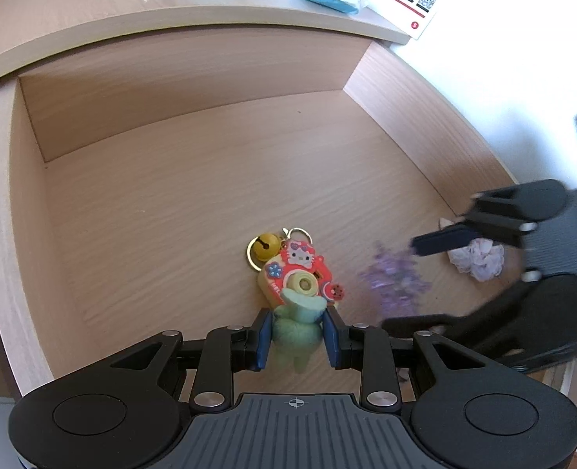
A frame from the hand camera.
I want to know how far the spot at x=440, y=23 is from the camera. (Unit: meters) 0.339 meters
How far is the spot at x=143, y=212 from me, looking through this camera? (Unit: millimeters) 216 millimeters
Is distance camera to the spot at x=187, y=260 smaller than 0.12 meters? No
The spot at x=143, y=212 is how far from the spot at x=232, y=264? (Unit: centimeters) 8.4 centimeters
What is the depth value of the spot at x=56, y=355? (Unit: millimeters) 137 millimeters
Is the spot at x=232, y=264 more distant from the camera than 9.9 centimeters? Yes
